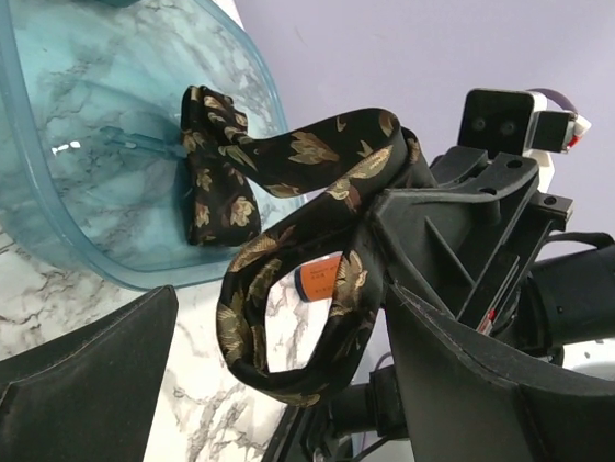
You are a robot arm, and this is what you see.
> camera to the surface at (509, 116) distance pls
A: 12 centimetres
B: 3 centimetres
C: 26 centimetres
D: 6 centimetres
C
> depth check: the surface at (157, 430) beyond the surface at (421, 156)?
A: Yes
B: No
A
> Let me know the depth of the surface at (131, 10).
A: 22 centimetres
B: 43 centimetres
B
> From this vantage point, how far off is the surface at (250, 40)?
A: 109 centimetres
B: 74 centimetres
B
> Compute the depth of the surface at (541, 142) in camera coordinates.
A: 8 centimetres
B: 26 centimetres
C: 14 centimetres
D: 5 centimetres
B
> Straight-line distance, the surface at (250, 40) to the surface at (541, 142)?
A: 127 centimetres
B: 61 centimetres
C: 88 centimetres
D: 42 centimetres
B
> How far is the surface at (509, 116) to the surface at (299, 337)?
A: 41 centimetres
B: 71 centimetres
A
> What is the depth value of the surface at (299, 337)?
A: 11 centimetres
B: 33 centimetres
C: 58 centimetres
D: 19 centimetres
C
